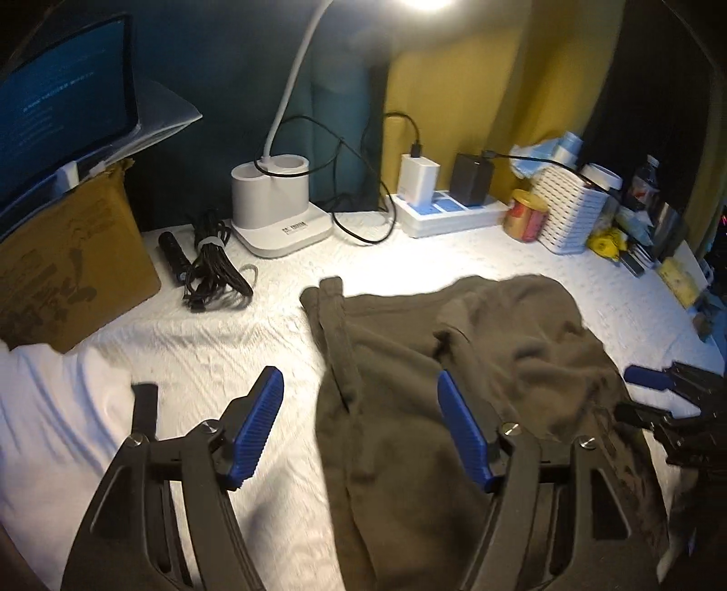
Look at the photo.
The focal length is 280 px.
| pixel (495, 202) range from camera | 36.0cm |
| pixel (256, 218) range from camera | 26.6cm |
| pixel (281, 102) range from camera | 20.8cm |
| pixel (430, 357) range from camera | 18.7cm |
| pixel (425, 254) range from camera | 29.1cm |
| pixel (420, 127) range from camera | 27.5cm |
